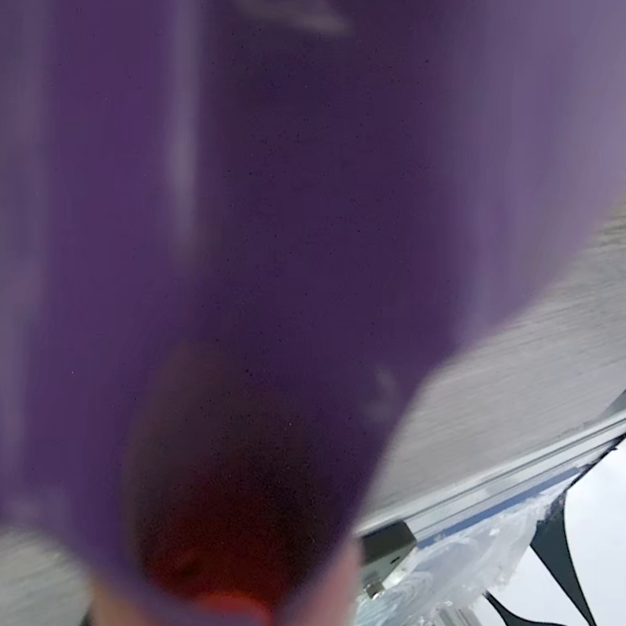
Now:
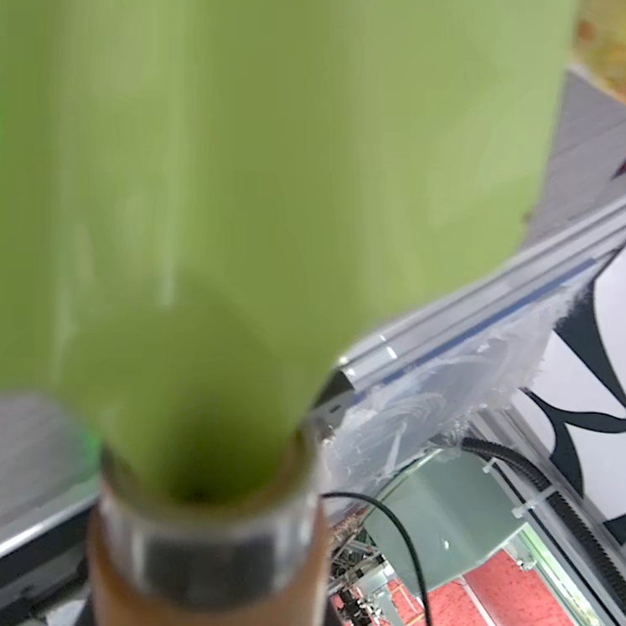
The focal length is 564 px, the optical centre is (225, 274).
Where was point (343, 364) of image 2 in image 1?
[402, 517]
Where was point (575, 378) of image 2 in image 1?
[539, 586]
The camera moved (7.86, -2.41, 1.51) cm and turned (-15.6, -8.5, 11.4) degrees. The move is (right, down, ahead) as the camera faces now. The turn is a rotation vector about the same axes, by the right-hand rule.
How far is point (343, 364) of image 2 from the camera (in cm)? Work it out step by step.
In image 1: (402, 517)
Lens distortion: small, but non-square pixels can throw off triangulation
Estimated depth ≈ 23.6 cm
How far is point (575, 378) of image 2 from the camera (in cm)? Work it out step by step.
In image 1: (539, 586)
Lens distortion: small, but non-square pixels can throw off triangulation
Estimated depth ≈ 41.7 cm
